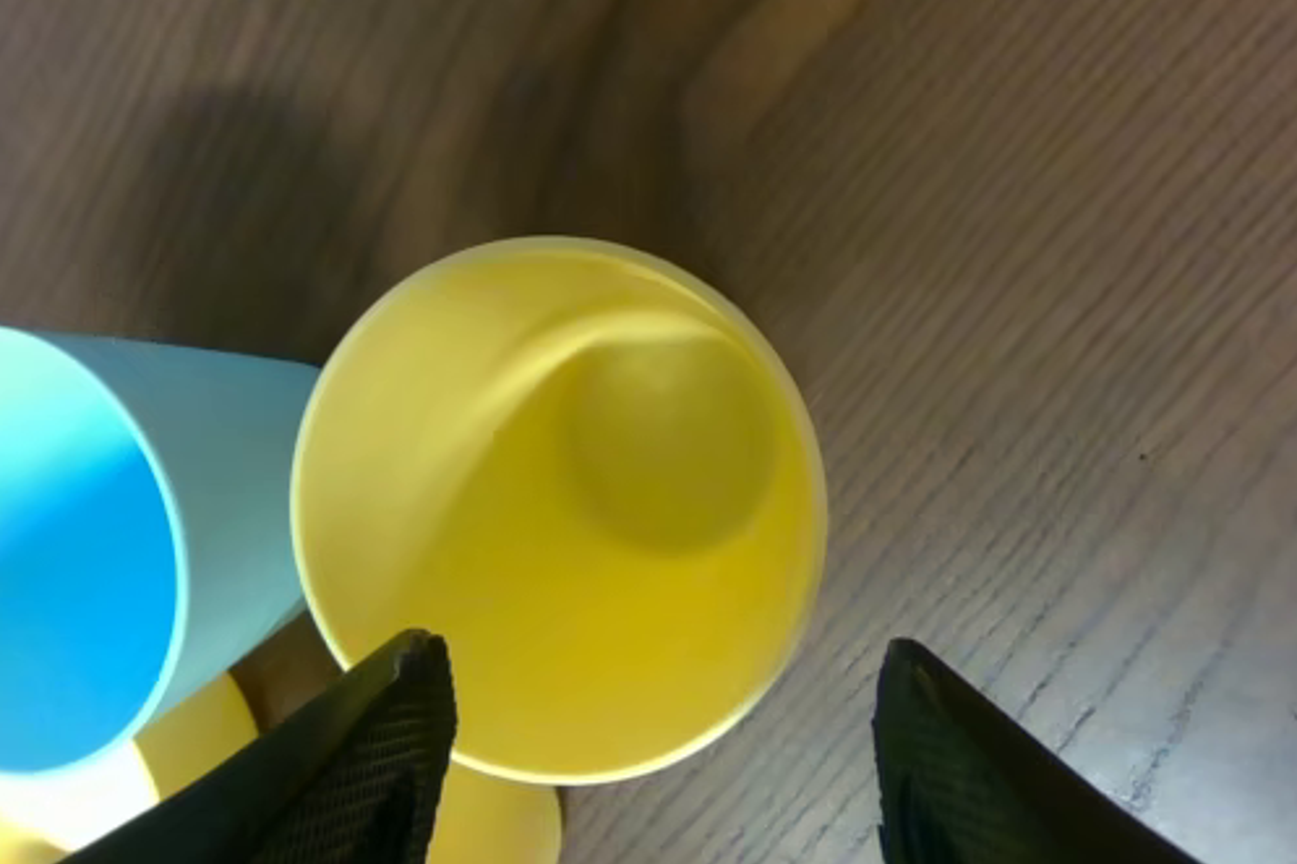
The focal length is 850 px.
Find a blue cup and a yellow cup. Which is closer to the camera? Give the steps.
Blue cup: at (61, 557), depth ≈ 17.1 cm
Yellow cup: at (564, 502), depth ≈ 19.1 cm
Depths: 17.1 < 19.1
Closer: blue cup
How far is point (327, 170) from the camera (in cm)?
21.0
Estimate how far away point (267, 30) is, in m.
0.211
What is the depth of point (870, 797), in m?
0.189
